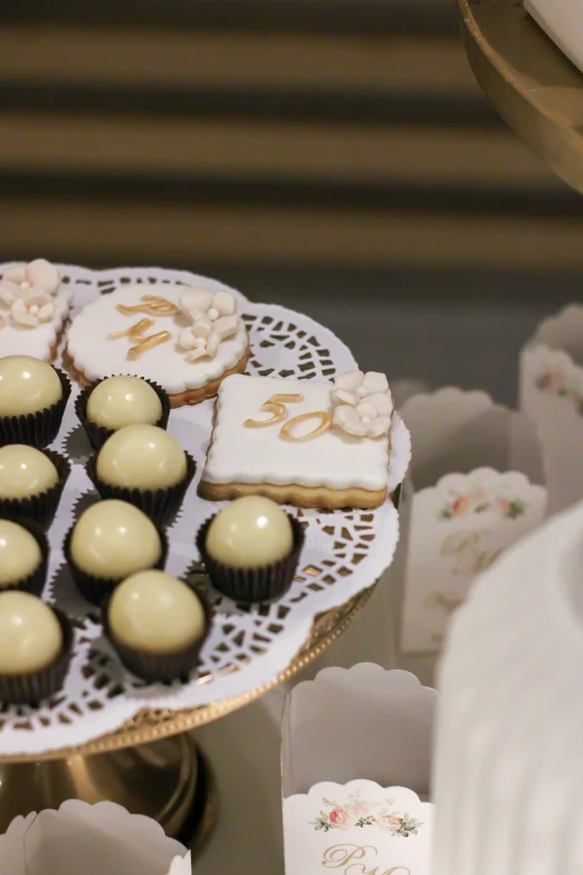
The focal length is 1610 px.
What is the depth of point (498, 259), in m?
0.731
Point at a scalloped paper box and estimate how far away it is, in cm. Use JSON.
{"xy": [460, 503], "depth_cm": 65.1}
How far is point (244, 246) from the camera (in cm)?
72.7
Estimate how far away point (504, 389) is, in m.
0.764
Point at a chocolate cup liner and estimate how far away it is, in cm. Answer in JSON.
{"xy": [147, 497], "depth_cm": 50.2}
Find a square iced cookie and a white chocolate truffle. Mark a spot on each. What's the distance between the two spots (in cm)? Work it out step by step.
Square iced cookie: pixel (302, 440), depth ≈ 52.8 cm
White chocolate truffle: pixel (155, 614), depth ≈ 45.7 cm
Gap in the image plane ≈ 6.5 cm
Depth gap = 52.8 - 45.7 = 7.1 cm
Total distance = √(gap in the image plane² + depth gap²) = √(6.5² + 7.1²) = 9.6 cm
